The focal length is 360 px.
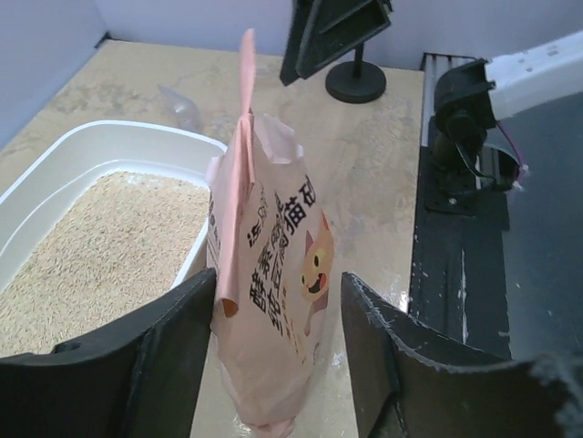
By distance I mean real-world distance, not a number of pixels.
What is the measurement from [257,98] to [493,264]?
1.581 feet

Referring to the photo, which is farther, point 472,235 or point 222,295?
point 472,235

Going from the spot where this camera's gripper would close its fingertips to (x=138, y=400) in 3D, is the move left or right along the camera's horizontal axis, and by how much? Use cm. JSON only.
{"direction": "left", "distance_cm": 2.5}

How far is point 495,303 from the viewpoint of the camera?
0.418 m

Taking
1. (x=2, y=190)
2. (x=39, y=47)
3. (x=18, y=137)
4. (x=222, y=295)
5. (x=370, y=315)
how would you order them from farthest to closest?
(x=39, y=47) > (x=18, y=137) > (x=2, y=190) > (x=222, y=295) > (x=370, y=315)

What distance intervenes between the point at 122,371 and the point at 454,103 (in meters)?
0.456

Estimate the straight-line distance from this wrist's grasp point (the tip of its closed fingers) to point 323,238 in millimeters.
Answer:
205

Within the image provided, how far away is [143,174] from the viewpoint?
55.9 centimetres

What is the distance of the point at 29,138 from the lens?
62.6 cm

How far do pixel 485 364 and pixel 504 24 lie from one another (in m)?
0.769

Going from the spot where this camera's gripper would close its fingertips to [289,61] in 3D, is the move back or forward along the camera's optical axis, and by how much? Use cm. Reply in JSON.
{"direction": "forward", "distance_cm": 20.9}

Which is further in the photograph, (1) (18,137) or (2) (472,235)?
(1) (18,137)

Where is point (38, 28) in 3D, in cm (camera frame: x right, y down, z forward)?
(-49.6, -37.0, 67.5)

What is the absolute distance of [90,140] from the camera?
20.61 inches

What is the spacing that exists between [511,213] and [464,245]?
0.093 m

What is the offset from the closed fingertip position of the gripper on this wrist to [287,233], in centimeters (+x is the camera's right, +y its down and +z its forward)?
(0.1, -1.6, 12.0)

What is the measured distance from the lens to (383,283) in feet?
1.466

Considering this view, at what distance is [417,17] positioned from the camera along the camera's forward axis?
66.0 centimetres

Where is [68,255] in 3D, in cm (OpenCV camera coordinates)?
(-30.3, 4.4, 46.5)

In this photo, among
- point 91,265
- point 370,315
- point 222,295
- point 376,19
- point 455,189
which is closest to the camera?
point 370,315

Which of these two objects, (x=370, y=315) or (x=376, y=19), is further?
(x=376, y=19)

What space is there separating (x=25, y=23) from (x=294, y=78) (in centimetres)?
62.0

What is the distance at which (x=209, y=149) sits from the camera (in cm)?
49.5

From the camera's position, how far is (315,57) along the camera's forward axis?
288 mm

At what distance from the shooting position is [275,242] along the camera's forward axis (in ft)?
0.790

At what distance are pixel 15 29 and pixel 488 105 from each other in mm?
794

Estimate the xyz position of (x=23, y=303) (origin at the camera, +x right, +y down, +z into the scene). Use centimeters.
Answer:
(-34.4, 10.2, 44.0)
